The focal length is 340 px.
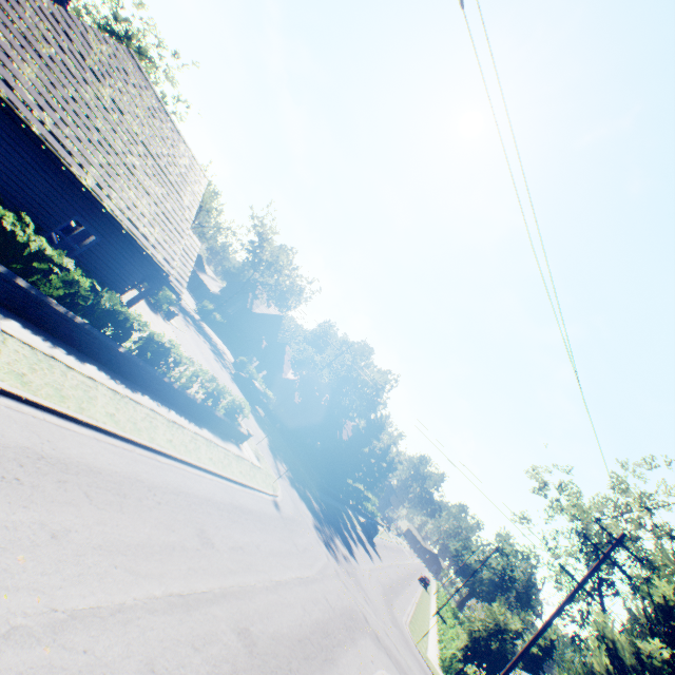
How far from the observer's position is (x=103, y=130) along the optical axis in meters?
11.6

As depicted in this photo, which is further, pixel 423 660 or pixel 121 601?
pixel 423 660

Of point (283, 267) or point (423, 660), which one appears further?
point (283, 267)

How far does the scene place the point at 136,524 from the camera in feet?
24.9

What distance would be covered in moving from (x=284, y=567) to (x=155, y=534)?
700cm

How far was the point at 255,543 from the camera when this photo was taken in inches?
484

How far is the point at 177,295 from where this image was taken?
14.9 m

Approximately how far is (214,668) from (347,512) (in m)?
36.8

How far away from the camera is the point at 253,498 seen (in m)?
15.5

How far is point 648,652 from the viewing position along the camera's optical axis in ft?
34.7

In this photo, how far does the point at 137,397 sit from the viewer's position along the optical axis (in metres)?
12.0

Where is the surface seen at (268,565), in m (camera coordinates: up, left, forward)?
(-8.07, 2.44, 11.93)

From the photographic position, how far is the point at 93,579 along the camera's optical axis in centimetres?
573

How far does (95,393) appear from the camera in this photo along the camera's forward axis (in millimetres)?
9703

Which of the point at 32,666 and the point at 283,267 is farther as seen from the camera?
the point at 283,267

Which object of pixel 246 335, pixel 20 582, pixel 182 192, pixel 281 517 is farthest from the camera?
pixel 246 335

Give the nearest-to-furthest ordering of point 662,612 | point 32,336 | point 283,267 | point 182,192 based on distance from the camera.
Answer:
point 32,336 < point 662,612 < point 182,192 < point 283,267

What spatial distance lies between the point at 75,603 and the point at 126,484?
3301 millimetres

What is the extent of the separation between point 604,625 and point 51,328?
19.9m

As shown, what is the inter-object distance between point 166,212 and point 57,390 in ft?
29.3

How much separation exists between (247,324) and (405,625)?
162 feet

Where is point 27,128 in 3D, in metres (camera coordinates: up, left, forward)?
(5.75, 8.51, 9.27)

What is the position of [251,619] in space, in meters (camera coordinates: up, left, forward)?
(-7.39, 2.25, 8.84)
